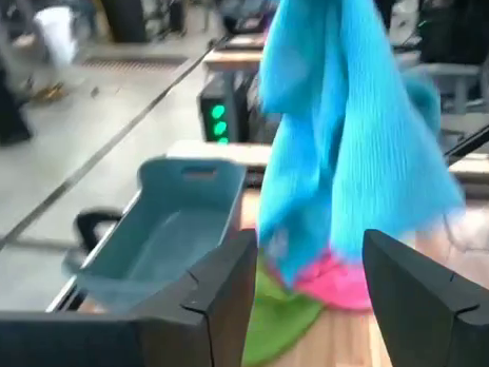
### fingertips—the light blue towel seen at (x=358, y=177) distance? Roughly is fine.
5 cm

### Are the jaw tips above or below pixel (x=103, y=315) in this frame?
above

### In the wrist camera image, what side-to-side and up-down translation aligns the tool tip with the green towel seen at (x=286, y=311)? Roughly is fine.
left 1 cm and down 26 cm

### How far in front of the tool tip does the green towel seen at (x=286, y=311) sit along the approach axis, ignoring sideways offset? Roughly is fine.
28 cm

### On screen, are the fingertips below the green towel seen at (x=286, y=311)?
no

